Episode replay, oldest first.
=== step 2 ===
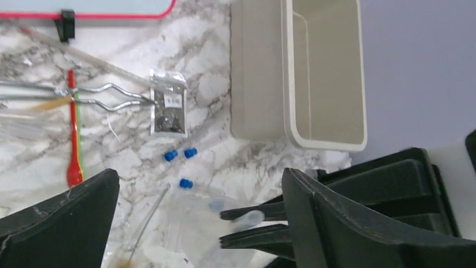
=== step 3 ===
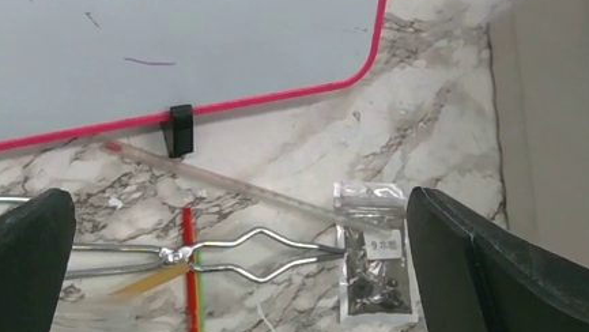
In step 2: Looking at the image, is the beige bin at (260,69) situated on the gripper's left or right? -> Right
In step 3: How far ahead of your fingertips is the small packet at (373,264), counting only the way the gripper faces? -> 4.3 inches
